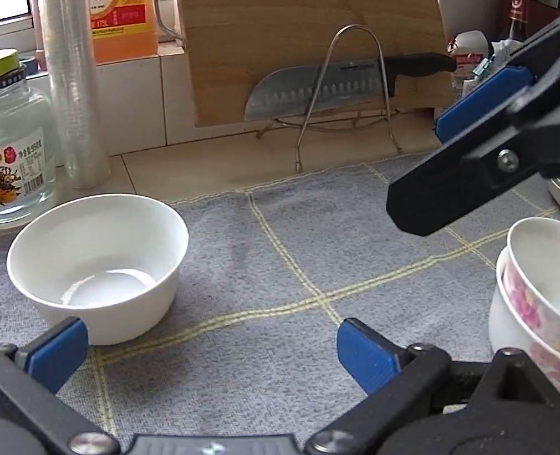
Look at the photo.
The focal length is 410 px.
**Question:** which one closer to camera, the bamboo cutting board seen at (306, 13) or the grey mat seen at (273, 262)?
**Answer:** The grey mat.

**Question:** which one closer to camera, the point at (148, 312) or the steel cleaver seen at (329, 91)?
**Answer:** The point at (148, 312).

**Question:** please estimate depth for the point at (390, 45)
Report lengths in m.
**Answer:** I'd estimate 0.452 metres.

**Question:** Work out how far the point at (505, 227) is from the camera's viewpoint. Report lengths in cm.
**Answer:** 36.7 centimetres.

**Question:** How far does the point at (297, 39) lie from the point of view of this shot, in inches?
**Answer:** About 15.6 inches.

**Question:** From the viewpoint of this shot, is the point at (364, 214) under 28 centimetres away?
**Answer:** No.

